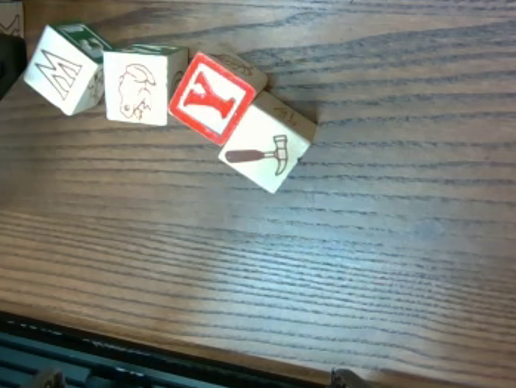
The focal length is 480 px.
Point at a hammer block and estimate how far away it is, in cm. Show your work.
Position in the image: (268, 144)
Edge pixels: (245, 177), (291, 108)
Span in the image = sqrt((291 - 245)**2 + (177 - 108)**2) = 83 px
True span ~ 3.7 cm
Depth = focal length * true span / span in the image = 480 * 3.7 / 83 = 21.4 cm
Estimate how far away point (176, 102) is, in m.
0.208
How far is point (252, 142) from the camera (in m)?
0.206
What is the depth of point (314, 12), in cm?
20.4
